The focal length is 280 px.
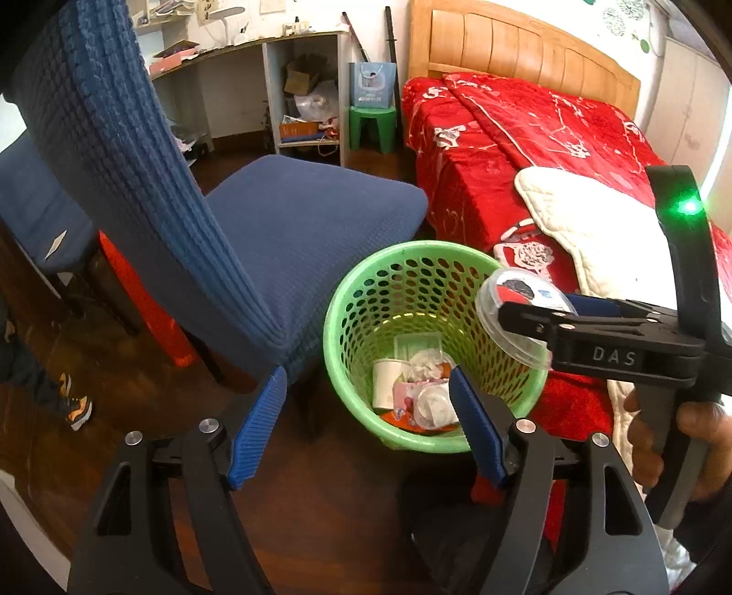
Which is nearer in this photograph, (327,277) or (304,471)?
(327,277)

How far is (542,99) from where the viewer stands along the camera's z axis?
3.055 ft

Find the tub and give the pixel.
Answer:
(517, 298)

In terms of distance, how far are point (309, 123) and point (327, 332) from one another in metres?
1.325

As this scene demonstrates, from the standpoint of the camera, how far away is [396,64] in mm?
1225

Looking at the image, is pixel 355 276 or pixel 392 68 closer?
pixel 355 276

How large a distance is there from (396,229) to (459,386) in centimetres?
35.6

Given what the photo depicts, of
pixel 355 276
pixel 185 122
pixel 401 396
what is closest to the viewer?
pixel 355 276

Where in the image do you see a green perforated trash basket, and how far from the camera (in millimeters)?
(356,293), 361 millimeters

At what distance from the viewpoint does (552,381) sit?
0.261 metres

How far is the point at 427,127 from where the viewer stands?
818mm

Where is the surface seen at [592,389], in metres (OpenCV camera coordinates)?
(0.246, 0.103, 0.225)

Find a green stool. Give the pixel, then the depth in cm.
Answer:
(387, 128), 139.7 cm

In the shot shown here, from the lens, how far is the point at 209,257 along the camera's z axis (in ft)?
0.474

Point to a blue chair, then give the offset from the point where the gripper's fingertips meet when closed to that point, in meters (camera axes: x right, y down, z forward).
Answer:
(292, 219), offset (-0.123, -0.158, 0.305)

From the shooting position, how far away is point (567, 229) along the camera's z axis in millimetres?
332

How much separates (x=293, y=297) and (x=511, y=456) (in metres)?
0.309

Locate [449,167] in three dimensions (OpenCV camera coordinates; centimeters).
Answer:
(19.9, -31.4, 62.1)

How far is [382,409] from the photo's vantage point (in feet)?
1.440

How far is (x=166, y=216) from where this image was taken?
10.5cm

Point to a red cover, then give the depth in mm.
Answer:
(512, 151), 531 mm

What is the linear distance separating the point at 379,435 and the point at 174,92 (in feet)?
7.505
